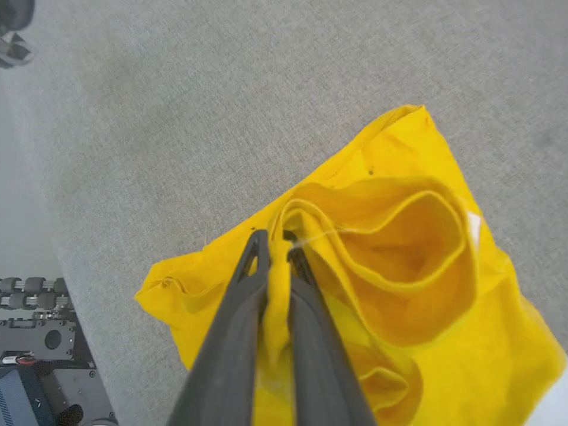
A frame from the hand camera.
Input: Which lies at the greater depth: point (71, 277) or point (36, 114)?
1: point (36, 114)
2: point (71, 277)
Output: 1
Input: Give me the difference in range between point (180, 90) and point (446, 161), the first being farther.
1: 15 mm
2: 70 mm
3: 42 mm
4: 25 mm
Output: 3
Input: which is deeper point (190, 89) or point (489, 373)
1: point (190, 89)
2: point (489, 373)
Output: 1
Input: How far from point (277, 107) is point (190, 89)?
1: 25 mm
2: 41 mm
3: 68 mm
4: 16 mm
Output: 3
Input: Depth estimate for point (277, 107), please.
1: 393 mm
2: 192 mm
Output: 2
